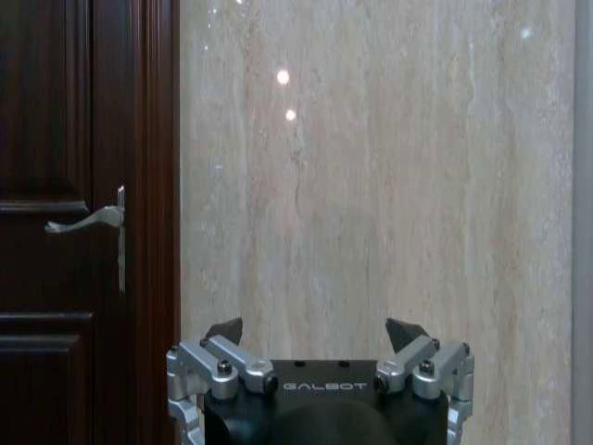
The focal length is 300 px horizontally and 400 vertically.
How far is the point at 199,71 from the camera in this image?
15.06 inches

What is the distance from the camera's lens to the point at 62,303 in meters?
0.485

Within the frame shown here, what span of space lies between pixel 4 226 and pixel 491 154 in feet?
2.427

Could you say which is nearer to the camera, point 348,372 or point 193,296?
point 348,372

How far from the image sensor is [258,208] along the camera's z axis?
15.05 inches

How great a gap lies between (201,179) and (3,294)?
39.3 centimetres

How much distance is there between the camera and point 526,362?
0.376m

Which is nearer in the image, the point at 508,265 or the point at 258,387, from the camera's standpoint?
the point at 258,387

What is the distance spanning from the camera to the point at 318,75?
38.1 centimetres

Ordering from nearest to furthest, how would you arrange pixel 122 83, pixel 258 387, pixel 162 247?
pixel 258 387 < pixel 162 247 < pixel 122 83

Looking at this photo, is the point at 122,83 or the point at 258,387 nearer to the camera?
the point at 258,387

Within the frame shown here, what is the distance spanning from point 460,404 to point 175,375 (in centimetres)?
14.7

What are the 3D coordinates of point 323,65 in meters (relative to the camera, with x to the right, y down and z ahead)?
(0.033, -0.158, 0.380)

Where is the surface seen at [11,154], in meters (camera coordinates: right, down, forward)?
(-0.469, -0.092, 0.485)

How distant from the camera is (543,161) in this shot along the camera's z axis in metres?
0.376

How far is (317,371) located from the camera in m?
0.136

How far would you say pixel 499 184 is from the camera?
1.238ft

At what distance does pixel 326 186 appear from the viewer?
381mm

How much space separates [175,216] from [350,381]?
0.988ft

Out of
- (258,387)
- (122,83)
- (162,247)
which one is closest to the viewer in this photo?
(258,387)

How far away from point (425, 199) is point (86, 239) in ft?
1.701

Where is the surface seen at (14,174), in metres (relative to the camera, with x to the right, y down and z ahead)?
(-0.465, -0.067, 0.485)

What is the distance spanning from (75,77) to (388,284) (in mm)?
545
